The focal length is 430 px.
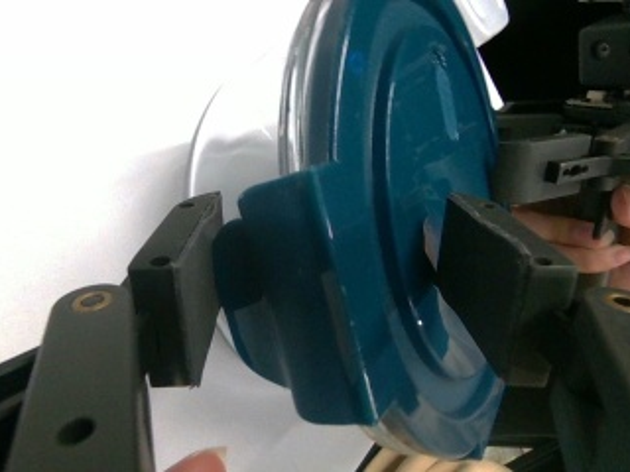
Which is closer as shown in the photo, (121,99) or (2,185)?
(2,185)

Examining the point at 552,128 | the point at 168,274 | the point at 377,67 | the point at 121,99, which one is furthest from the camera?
the point at 552,128

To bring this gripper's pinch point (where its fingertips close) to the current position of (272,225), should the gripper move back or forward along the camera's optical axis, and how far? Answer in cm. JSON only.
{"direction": "back", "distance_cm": 2.4}

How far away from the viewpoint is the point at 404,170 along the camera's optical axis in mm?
105

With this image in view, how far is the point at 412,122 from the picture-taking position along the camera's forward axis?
111mm

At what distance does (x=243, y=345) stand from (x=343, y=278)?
0.045 metres

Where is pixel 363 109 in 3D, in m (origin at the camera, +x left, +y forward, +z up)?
(-0.011, 0.094, 0.028)

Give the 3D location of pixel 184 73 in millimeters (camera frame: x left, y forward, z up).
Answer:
(54, 175, 67)

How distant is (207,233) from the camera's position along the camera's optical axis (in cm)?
9.3

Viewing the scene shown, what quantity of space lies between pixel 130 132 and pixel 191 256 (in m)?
0.090

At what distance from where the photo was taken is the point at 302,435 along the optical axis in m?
0.164

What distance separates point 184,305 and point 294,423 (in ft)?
0.352

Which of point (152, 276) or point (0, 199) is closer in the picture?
point (152, 276)

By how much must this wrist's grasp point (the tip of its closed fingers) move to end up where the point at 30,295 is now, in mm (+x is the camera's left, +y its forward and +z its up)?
(79, 5, -21)

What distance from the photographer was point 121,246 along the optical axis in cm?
13.5

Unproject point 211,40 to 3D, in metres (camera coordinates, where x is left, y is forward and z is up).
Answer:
(0.047, 0.193, 0.089)

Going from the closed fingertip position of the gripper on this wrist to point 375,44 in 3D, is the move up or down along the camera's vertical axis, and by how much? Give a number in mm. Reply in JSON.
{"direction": "up", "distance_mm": 40}

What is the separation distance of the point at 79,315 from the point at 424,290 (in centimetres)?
7.7

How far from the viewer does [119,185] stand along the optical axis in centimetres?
14.1

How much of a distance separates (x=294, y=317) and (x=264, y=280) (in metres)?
0.010

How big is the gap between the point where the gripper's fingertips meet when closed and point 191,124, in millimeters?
91

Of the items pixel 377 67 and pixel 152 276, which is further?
pixel 377 67

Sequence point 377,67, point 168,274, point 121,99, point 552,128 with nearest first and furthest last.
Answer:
point 168,274
point 377,67
point 121,99
point 552,128

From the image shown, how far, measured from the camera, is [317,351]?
3.34 inches

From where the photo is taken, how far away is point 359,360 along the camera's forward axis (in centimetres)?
8.3

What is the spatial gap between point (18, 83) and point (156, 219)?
57mm

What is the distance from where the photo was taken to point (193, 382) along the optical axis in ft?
0.258
